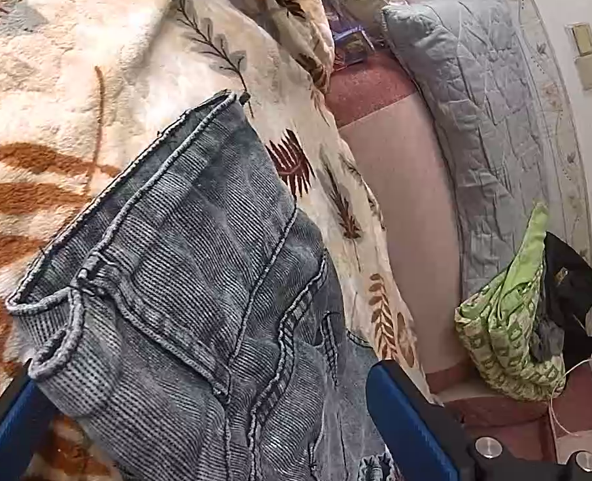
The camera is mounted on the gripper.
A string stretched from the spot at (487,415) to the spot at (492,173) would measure 26 in.
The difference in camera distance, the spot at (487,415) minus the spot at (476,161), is 9 in.
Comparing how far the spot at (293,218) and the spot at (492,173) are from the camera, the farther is the spot at (492,173).
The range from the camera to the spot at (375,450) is 14 in.
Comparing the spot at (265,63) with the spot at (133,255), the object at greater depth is the spot at (265,63).
